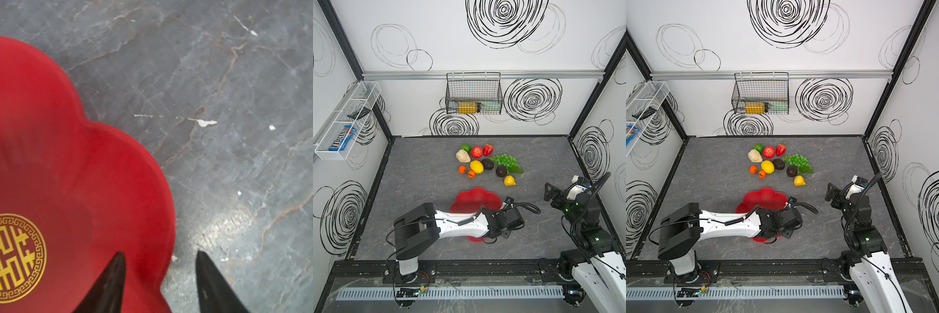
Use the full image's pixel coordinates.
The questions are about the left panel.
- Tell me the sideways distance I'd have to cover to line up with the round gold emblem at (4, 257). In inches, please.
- The horizontal offset in the image from the tool tip to the round gold emblem at (4, 257) is 4.5 inches left.
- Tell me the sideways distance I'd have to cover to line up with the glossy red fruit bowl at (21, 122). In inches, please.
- The horizontal offset in the image from the tool tip to the glossy red fruit bowl at (21, 122) is 3.7 inches left.
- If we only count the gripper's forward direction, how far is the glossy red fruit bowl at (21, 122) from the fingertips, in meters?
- The approach-axis offset between the TCP and the glossy red fruit bowl at (21, 122) is 0.057 meters.
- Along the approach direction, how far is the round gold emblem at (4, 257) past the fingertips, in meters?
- Moving straight along its axis, the tool tip reaches the level of the round gold emblem at (4, 257) after 0.025 meters.
